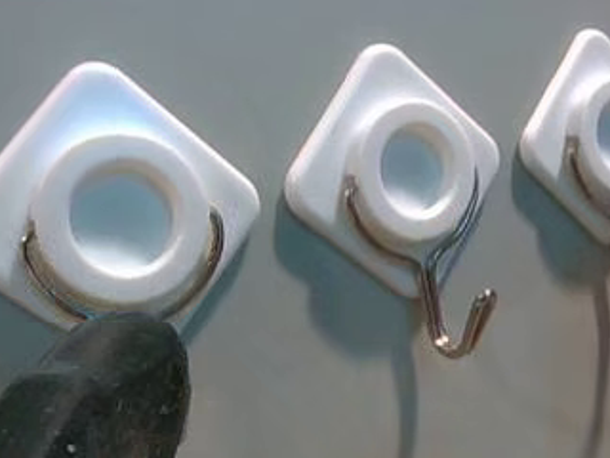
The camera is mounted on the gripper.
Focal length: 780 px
- From where this photo was taken, how far away is point (445, 331) (centimetres)? Answer in a sentence.
- The distance from the camera to point (445, 331) comes out to 17 centimetres.
- Depth-wise, point (572, 92) or point (258, 48): which comes first? Answer in a sentence.
- Checking point (572, 92) against point (258, 48), the one with less depth is point (258, 48).
- Okay, point (384, 88) versus point (56, 176): which one's closer to the camera? Answer in a sentence.
- In this photo, of point (384, 88) and point (56, 176), the one closer to the camera is point (56, 176).
